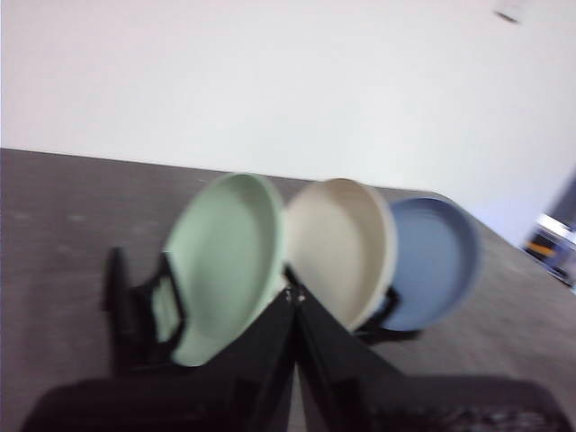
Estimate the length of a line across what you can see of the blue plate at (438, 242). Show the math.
Actual span ≈ 17.9 cm
Opposite edges: (428, 324), (438, 199)
Apparent span = √((438 − 428)² + (324 − 199)²) = 125 px
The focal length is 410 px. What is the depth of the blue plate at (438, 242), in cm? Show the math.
Distance from the camera = focal length × actual span / apparent span = 410 × 17.9 / 125 = 58.7 cm
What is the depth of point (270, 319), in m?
0.105
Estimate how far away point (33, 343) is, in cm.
38.9
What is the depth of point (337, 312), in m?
0.463
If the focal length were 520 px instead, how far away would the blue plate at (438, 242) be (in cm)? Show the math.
Distance from the camera = focal length × actual span / apparent span = 520 × 17.9 / 125 = 74.5 cm
